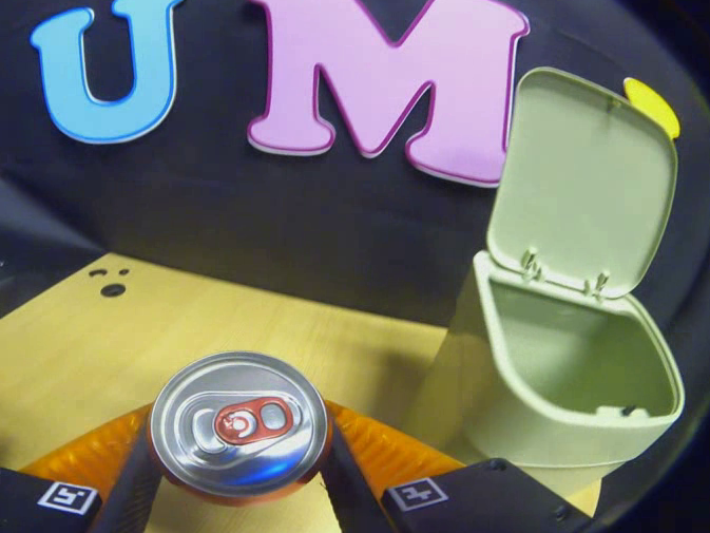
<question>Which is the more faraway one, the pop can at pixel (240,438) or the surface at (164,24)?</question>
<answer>the surface at (164,24)</answer>
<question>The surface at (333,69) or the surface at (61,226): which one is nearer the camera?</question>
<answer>the surface at (333,69)</answer>
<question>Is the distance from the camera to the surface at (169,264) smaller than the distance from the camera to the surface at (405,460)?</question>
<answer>no</answer>
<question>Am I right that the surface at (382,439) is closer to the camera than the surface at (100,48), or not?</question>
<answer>yes</answer>
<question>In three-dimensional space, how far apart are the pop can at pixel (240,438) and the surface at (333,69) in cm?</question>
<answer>roughly 42.7 centimeters</answer>
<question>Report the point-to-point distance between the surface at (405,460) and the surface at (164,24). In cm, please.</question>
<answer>roughly 55.1 centimeters</answer>
